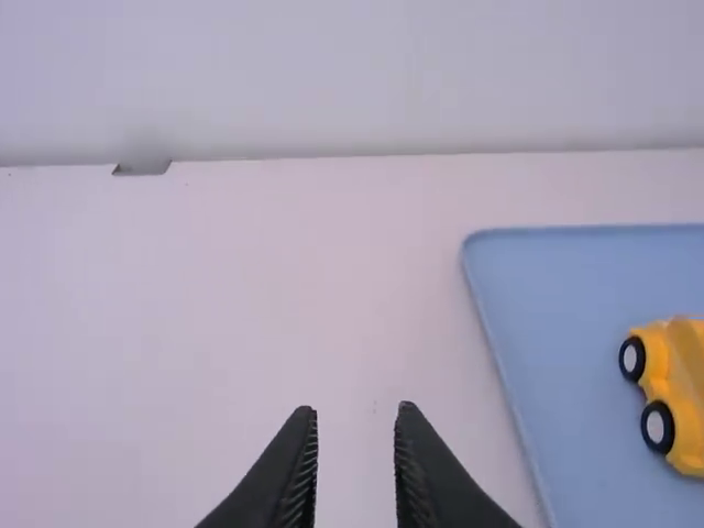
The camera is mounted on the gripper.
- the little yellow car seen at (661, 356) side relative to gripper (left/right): right
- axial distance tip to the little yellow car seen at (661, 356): 0.14 m
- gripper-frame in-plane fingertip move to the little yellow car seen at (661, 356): right: 0.18 m / down: 0.08 m
